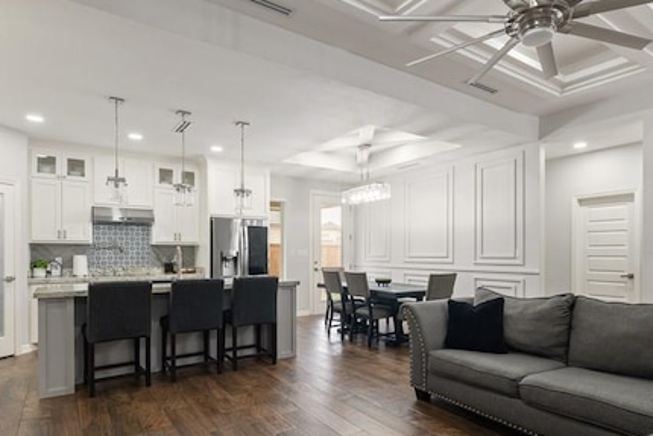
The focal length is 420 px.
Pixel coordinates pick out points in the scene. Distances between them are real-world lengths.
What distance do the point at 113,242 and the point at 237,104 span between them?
3.39m

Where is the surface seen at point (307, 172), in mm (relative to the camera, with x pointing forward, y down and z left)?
(7567, -775, 291)

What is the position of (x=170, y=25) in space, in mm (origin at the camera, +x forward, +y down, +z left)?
(2955, -1235, 986)

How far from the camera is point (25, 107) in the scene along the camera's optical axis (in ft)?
15.3

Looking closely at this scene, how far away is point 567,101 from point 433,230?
2.73m

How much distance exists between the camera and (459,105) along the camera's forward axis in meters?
4.45

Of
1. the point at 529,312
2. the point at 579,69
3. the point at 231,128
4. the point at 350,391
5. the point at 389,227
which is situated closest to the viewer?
the point at 529,312

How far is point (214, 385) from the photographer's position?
3744mm

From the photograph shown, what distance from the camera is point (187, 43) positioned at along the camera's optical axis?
3186 millimetres

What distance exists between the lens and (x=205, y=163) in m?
6.70

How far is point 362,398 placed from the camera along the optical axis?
10.8 ft

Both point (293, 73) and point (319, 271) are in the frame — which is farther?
point (319, 271)

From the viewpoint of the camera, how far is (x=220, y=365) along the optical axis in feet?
13.5

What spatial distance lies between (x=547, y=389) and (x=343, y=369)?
2.28 meters

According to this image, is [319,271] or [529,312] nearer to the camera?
[529,312]

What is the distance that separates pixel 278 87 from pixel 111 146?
3.47 meters

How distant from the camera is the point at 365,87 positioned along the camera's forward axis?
3.73 metres

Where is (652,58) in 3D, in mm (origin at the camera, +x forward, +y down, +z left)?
(3500, -1381, -2844)

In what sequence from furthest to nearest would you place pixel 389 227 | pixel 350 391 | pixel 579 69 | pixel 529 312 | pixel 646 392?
pixel 389 227 > pixel 579 69 > pixel 350 391 > pixel 529 312 > pixel 646 392

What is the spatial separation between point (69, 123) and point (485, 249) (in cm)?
539

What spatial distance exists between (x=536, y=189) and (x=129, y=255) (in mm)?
5829

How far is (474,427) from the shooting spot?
2640 millimetres

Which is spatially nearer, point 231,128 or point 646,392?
point 646,392
